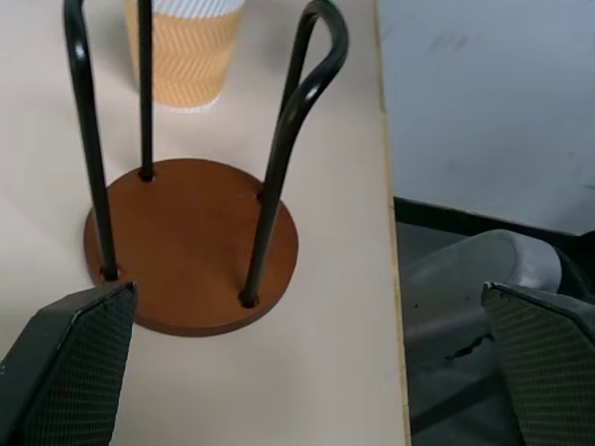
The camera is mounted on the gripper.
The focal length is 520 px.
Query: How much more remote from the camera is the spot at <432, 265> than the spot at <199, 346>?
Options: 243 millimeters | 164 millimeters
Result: 243 millimeters
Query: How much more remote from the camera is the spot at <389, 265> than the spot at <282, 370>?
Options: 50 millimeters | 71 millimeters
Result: 50 millimeters
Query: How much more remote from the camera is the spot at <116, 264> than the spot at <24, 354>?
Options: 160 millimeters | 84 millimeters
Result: 160 millimeters
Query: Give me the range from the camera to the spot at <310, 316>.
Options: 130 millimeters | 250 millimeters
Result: 250 millimeters
